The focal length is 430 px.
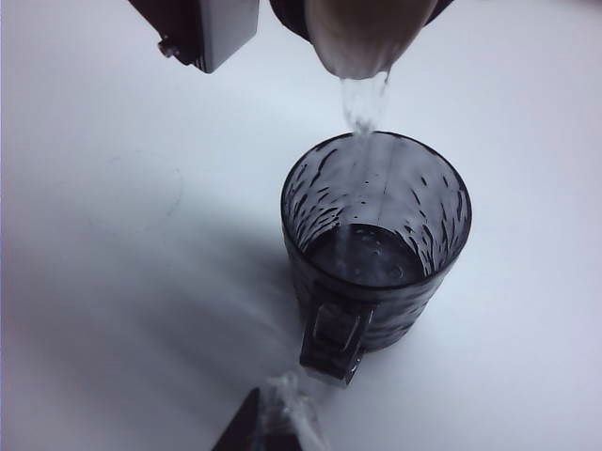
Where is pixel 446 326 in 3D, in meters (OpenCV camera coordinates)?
(0.080, 0.058, 0.245)

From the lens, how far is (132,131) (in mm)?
330

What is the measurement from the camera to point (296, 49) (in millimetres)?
373

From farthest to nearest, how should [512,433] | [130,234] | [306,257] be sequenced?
[130,234] > [512,433] > [306,257]

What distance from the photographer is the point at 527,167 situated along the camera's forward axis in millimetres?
299

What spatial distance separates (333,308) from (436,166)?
0.251ft

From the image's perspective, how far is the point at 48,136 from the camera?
329mm

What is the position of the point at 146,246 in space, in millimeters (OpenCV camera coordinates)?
(-104, 15, 278)

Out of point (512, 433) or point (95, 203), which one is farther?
point (95, 203)

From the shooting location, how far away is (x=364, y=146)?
19.6 centimetres

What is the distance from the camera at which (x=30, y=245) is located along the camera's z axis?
0.281 m

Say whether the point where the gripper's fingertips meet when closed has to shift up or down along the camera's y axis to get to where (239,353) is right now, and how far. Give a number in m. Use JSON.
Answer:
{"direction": "down", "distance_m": 0.036}

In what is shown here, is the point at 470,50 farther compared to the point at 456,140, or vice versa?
the point at 470,50

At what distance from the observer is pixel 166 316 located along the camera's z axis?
253mm

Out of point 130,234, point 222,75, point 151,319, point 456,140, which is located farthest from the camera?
point 222,75

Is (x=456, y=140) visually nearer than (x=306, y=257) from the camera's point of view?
No

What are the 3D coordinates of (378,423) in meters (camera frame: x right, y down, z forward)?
(0.037, 0.102, 0.220)

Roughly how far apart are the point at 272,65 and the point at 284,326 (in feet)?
0.743

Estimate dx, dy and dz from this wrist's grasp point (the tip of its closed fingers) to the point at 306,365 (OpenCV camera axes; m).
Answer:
(0.009, 0.016, 0.065)

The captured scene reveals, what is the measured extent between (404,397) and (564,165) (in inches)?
7.78

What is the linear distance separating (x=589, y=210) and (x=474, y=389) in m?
0.145

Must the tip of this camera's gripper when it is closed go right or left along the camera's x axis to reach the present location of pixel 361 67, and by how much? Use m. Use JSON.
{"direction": "right", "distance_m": 0.026}

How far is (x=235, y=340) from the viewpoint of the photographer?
0.244 metres

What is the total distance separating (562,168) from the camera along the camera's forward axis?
297 millimetres

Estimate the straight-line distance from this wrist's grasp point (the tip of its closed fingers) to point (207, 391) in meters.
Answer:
0.152

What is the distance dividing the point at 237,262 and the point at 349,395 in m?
0.103

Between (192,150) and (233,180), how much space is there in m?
0.044
